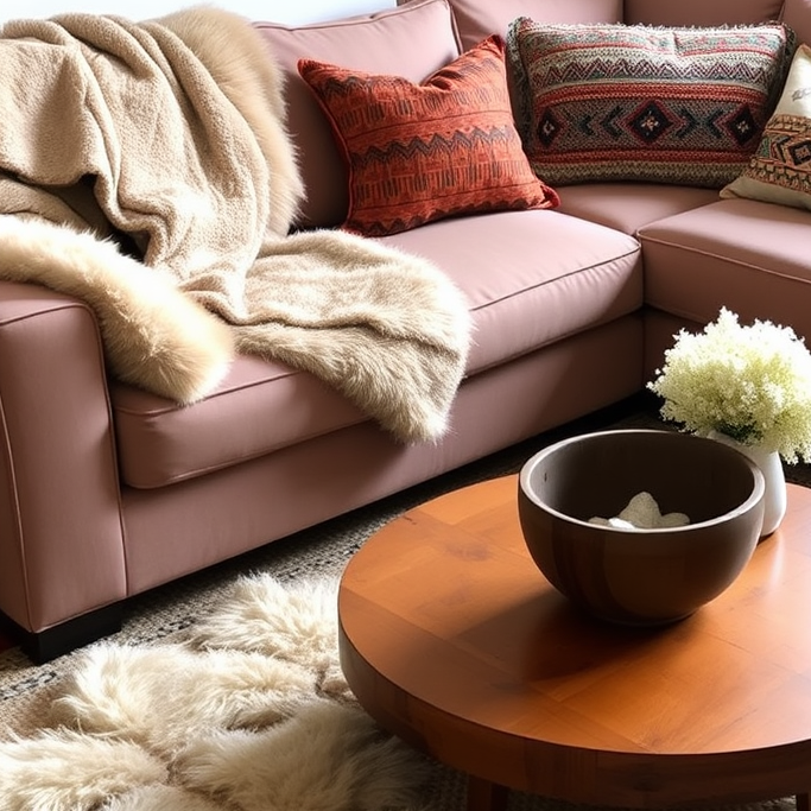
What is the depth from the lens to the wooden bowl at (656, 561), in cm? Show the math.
Opposite edges: (518, 518), (764, 518)
Actual span parallel to the image plane ≈ 30.9 cm
Span in pixels = 764 - 518 = 246 px
Focal length ≈ 1500 px
Depth = focal length * actual span / span in pixels = 1500 * 30.9 / 246 = 188.4 cm
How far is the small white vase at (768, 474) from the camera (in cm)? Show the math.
Opposite edges: (711, 429), (771, 536)
Actual span parallel to the image plane ≈ 17.6 cm
Span in pixels = sqrt((771 - 711)^2 + (536 - 429)^2) = 123 px
Depth = focal length * actual span / span in pixels = 1500 * 17.6 / 123 = 214.6 cm
